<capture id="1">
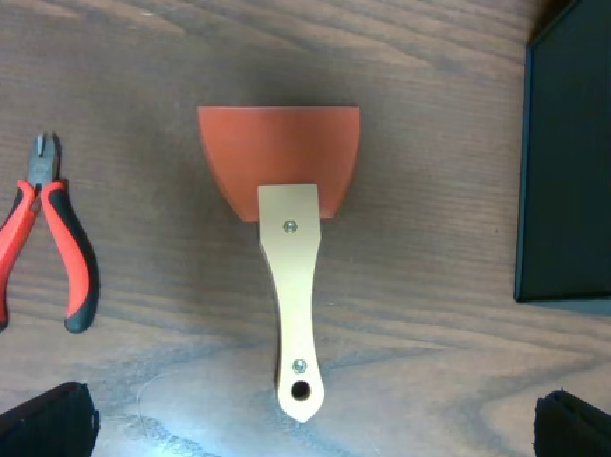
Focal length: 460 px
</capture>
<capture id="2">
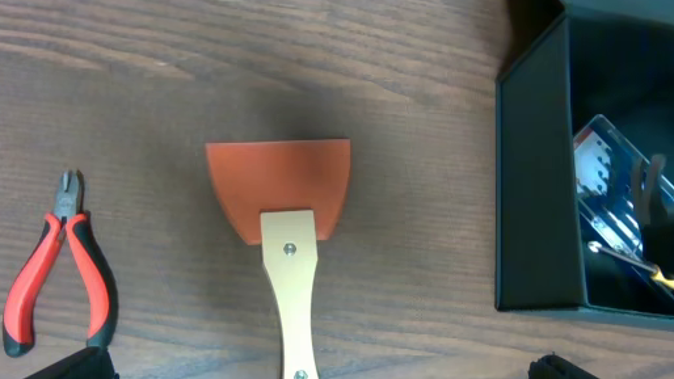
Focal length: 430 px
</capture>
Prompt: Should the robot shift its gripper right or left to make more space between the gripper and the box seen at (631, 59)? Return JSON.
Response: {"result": "left"}

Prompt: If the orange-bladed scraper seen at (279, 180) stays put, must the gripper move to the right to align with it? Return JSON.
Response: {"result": false}

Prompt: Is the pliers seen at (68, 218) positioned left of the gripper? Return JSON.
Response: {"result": true}

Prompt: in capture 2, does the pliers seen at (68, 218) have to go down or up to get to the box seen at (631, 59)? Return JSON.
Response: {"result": "up"}

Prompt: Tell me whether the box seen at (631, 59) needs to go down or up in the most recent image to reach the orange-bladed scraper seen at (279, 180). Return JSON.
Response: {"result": "down"}

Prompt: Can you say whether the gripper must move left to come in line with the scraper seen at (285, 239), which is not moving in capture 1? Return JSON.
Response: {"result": true}

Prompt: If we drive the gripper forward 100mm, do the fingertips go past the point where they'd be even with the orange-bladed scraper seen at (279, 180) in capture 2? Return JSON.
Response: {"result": false}

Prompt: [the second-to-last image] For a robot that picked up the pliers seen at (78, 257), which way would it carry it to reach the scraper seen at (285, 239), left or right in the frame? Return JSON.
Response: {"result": "right"}

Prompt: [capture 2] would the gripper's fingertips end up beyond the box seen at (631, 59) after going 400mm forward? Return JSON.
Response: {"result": true}

